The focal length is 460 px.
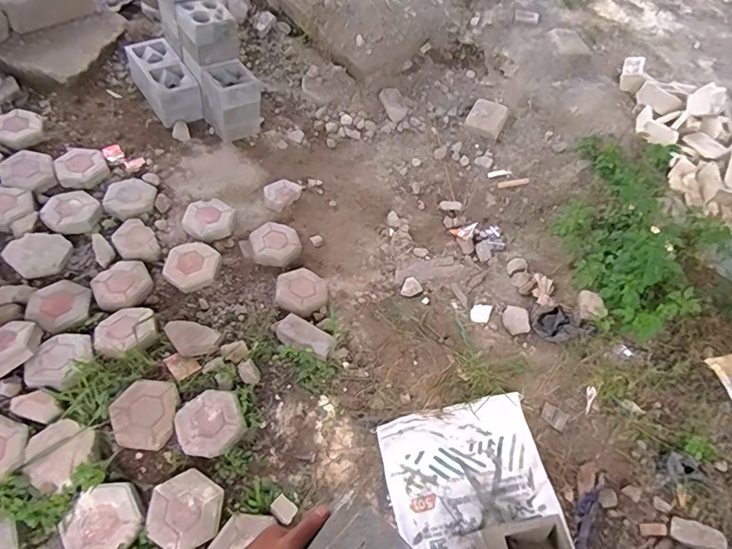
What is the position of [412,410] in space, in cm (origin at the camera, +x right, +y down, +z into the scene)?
(15.7, 46.2, 156.4)

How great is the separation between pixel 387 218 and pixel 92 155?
50.30 inches

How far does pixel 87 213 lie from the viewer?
1793 mm

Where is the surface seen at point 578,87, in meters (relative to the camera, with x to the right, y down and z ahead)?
(1.112, -0.978, 2.416)

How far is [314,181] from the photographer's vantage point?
2167mm

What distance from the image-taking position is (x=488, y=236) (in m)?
2.083

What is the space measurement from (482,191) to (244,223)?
1153 mm

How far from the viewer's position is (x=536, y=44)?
2476 mm

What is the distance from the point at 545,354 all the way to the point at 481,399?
0.324 meters

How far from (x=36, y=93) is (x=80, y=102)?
18.2cm

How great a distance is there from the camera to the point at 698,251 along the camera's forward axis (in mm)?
1774

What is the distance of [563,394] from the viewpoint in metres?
1.654

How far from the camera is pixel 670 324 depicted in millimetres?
1701

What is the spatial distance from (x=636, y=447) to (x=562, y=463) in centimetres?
27.2

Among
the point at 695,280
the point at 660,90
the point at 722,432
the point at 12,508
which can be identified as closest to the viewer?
the point at 12,508

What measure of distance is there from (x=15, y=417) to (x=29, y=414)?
0.103 ft

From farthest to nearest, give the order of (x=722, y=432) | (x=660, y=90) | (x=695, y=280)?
(x=660, y=90)
(x=695, y=280)
(x=722, y=432)

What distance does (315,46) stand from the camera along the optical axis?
2.449 metres

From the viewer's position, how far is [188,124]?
84.81 inches

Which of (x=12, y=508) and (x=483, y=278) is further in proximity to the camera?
(x=483, y=278)

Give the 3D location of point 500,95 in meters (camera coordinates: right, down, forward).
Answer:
(0.719, -0.957, 2.467)

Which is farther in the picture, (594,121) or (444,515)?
(594,121)

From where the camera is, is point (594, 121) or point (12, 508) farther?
point (594, 121)
